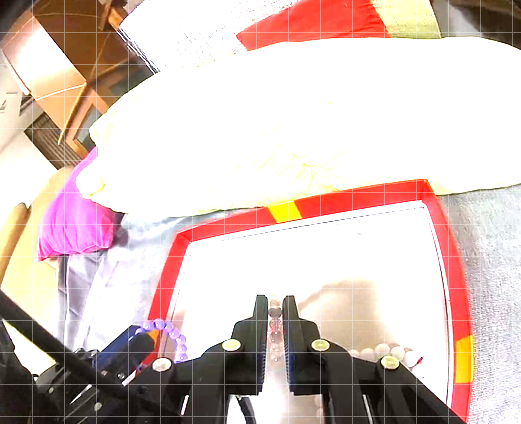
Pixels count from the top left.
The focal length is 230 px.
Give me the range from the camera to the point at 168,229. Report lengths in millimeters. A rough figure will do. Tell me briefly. Depth: 378 millimeters.
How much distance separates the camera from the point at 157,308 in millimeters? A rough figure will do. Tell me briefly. The depth is 210 millimeters.
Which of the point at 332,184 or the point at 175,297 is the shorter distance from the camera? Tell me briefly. I'd say the point at 332,184.
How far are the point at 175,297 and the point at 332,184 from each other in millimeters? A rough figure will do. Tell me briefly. Close to 205 millimeters.
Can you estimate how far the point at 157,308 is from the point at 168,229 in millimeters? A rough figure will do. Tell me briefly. Approximately 190 millimeters.
